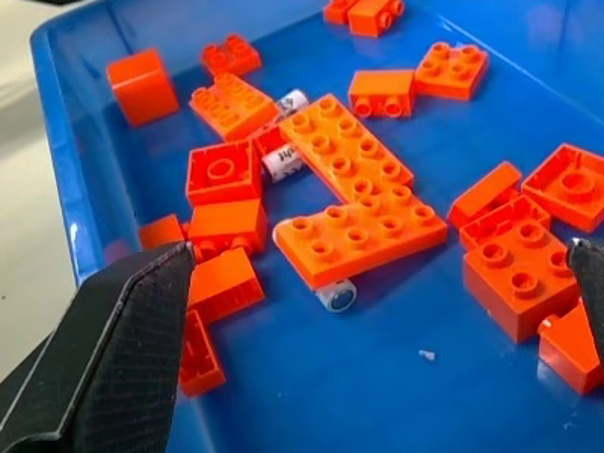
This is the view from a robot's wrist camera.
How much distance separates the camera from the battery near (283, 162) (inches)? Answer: Around 10.6 in.
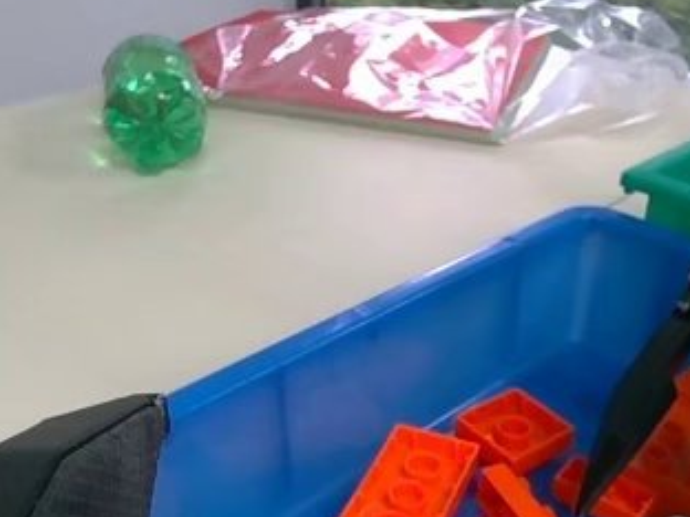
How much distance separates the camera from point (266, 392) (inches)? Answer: Around 9.8 in.
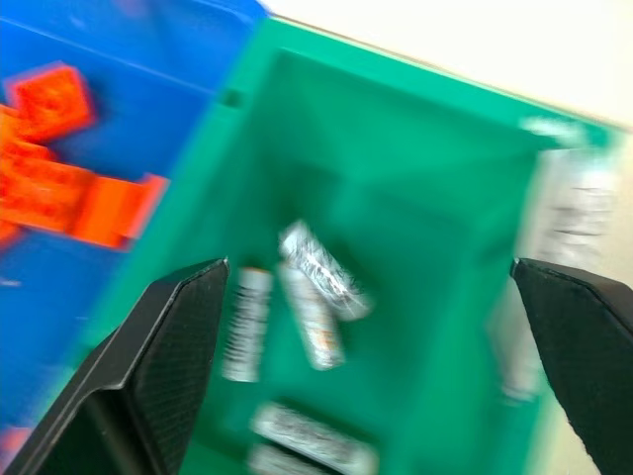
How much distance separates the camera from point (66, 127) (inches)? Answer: Around 7.6 in.
